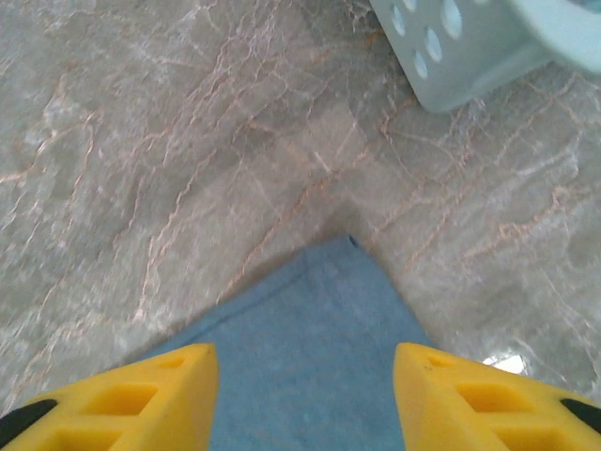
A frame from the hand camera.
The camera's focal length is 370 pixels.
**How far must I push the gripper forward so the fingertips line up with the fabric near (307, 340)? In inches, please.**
around 1.6 in

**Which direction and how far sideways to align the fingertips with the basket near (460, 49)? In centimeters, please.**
3.5 cm right

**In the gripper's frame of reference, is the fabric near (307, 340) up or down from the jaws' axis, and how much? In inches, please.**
1.2 in down

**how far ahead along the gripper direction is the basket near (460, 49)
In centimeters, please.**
around 2.2 cm

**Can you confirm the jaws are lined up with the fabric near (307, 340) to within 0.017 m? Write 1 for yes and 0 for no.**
0

